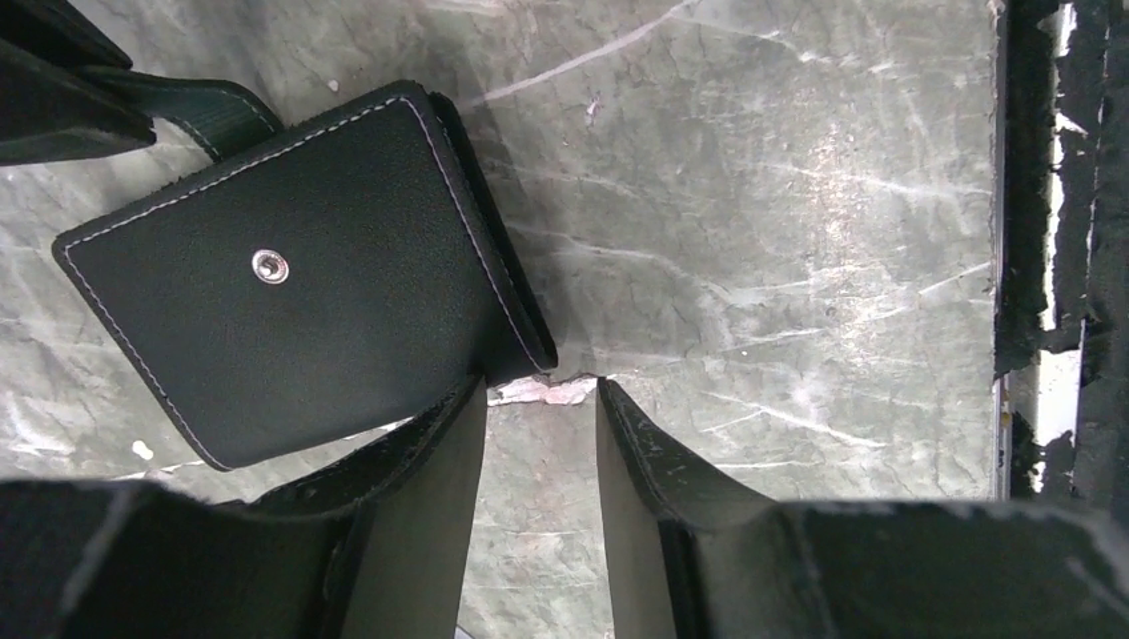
- Length of the card holder (longest side)? Measure in cm. No need to be exact.
- Approx. 11 cm.
- how wide the card holder is? Measure in cm. No need to be exact.
- Approx. 8 cm.
